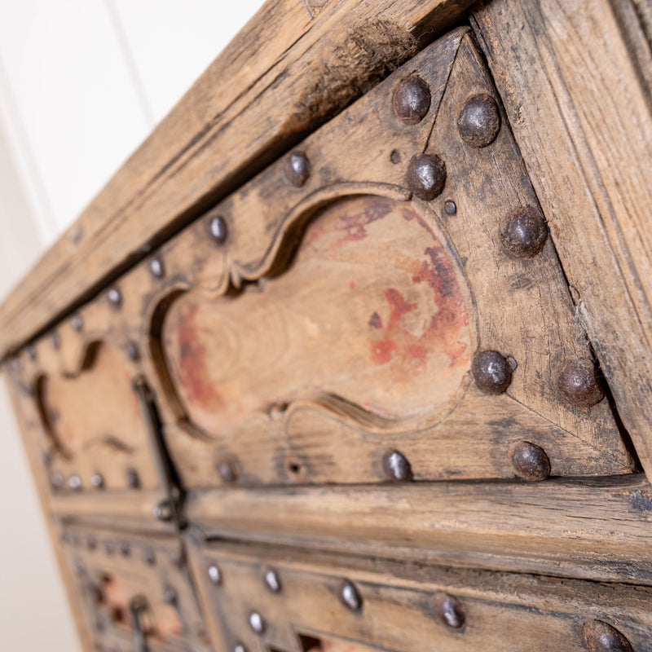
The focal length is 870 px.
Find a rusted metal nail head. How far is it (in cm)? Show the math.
Location: (479, 121)
Edges: (475, 147), (483, 93)
Size in the image = √((483 − 475)² + (147 − 93)²) = 55 px
True size ≈ 2.1 cm
Depth = focal length × true size ÷ size in the image = 870 × 2.1 ÷ 55 = 33.2 cm
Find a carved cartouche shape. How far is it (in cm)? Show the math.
Location: (328, 325)
Edges: (169, 374), (458, 286)
Size in the image = √((458 − 169)² + (374 − 286)²) = 302 px
True size ≈ 14.7 cm
Depth = focal length × true size ÷ size in the image = 870 × 14.7 ÷ 302 = 42.3 cm
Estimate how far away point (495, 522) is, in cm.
37.8
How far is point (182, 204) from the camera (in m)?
0.461
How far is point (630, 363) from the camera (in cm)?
31.9
